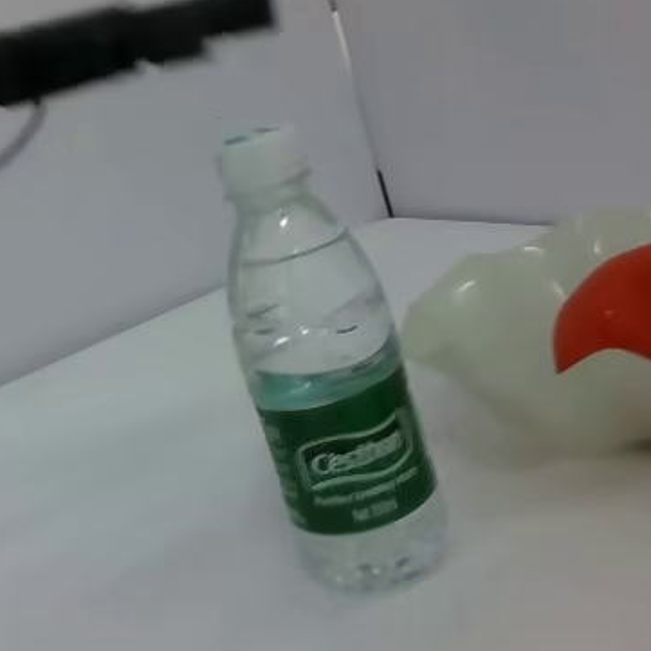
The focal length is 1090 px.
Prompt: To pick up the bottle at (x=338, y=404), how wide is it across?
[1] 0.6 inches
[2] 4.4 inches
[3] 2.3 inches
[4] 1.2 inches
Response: 3

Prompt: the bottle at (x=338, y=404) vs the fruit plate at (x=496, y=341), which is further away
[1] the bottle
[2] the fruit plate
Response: 2

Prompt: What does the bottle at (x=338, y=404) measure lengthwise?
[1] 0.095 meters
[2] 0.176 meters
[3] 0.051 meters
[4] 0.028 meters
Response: 2

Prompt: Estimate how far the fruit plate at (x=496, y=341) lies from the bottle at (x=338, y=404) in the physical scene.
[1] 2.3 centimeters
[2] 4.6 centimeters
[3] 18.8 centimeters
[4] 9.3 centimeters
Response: 3

